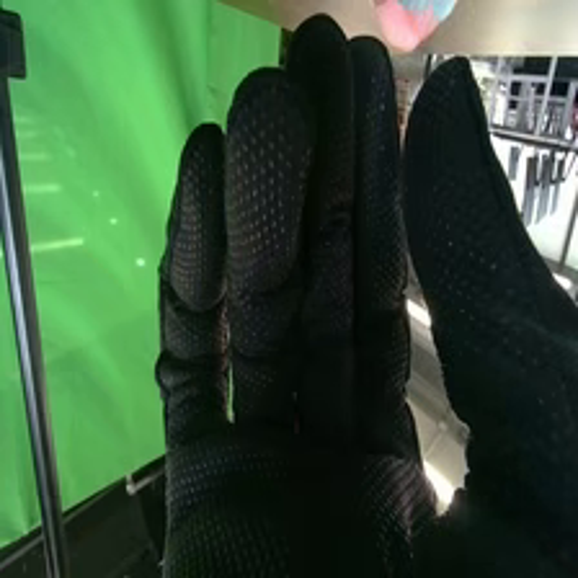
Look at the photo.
The spot at pixel (32,174) — depth in cm? Answer: 89.3 cm from the camera.
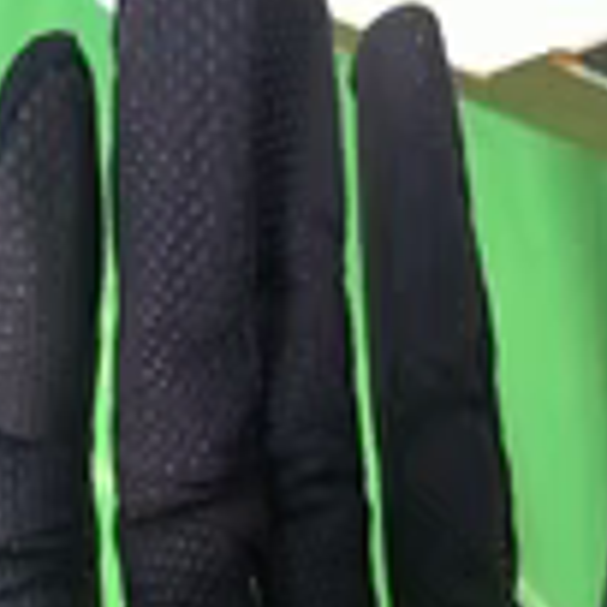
The spot at pixel (496,246) — depth in cm? Answer: 130.9 cm from the camera.
